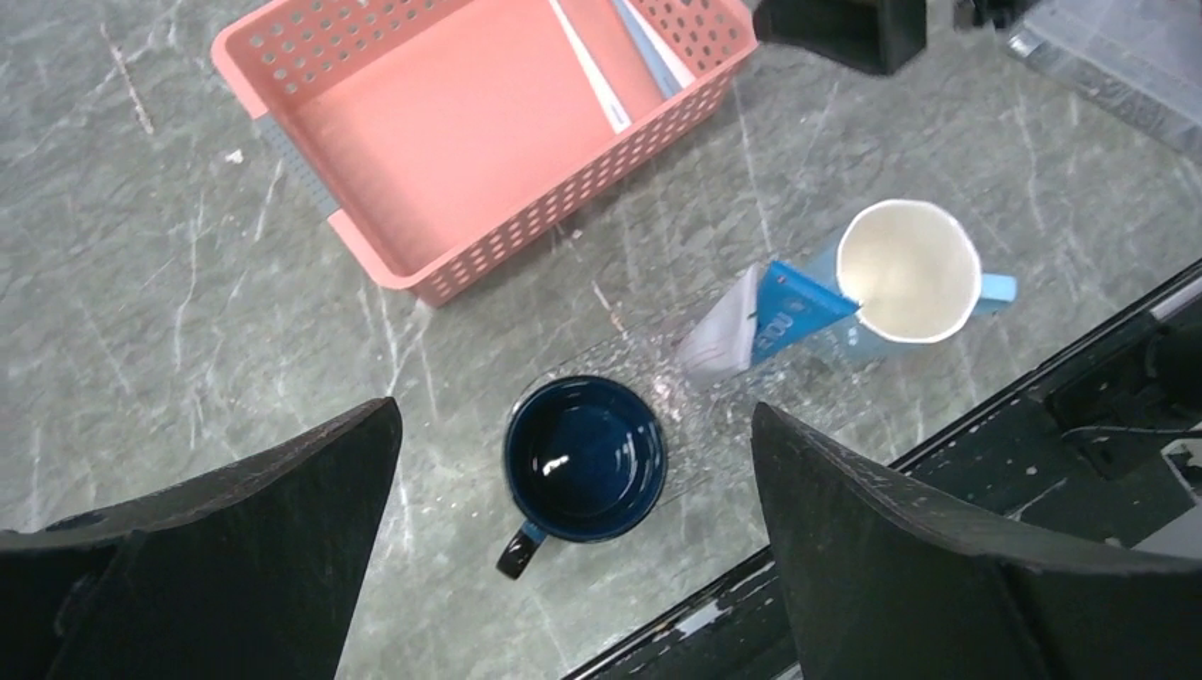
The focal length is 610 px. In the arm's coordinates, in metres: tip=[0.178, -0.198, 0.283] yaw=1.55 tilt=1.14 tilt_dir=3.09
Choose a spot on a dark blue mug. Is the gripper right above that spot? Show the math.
Dark blue mug: at (586, 461)
Spot straight below the gripper: (558, 469)
Gap right in the picture ≈ 0.018 m
Gap up in the picture ≈ 0.005 m
Picture right, in the arm's axes = (cos(yaw), sin(yaw)) = (cos(1.55), sin(1.55)) = (0.021, 1.000)
Picture up, in the arm's axes = (-sin(yaw), cos(yaw)) = (-1.000, 0.021)
Move = gap right × picture right + gap up × picture up = 0.018 × (0.021, 1.000) + 0.005 × (-1.000, 0.021) = (-0.005, 0.018) m
Goal = tip + move = (0.178, -0.198) + (-0.005, 0.018) = (0.173, -0.180) m
Length of the move = √((-0.005)² + 0.018²) = 0.019 m
Lined up (within 0.02 m)? 0.019 < 0.02, so yes
